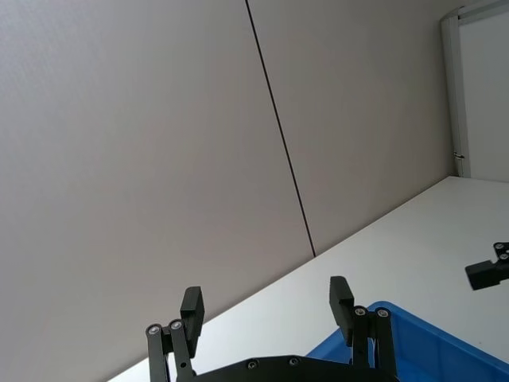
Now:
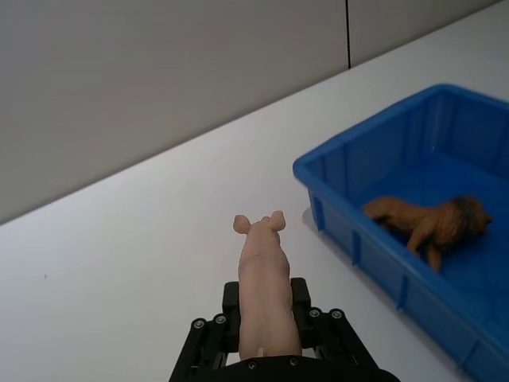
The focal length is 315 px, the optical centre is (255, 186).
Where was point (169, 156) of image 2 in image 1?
hidden
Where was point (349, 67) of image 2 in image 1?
[314, 255]
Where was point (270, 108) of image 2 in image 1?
[247, 304]
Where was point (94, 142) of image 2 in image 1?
[82, 357]
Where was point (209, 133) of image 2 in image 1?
hidden
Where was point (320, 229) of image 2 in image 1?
out of view
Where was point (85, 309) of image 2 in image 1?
out of view
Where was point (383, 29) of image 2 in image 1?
[337, 222]
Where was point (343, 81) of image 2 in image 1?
[310, 272]
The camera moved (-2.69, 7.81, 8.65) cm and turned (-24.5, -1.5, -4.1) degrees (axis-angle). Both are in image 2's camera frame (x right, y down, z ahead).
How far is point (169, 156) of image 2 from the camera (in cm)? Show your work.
In image 1: hidden, so can't triangulate
Depth ≈ 43.2 cm
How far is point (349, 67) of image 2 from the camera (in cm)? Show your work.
In image 1: (314, 255)
Lens distortion: small
Corrected for the turn = (314, 255) rotated by (24.5, 1.5, 4.1) degrees = (322, 123)
Shift in y = 123 - 67 = 56 px
Pixels from centre = 123 - 186 = -63 px
Depth = (focal length × move down - pixels from centre × move ahead) / shift = (315 × 7.81 - (-63) × 8.65) / 56 = (2460.15 - (-544.95)) / 56 = 3005.1 / 56 = 53.7 cm
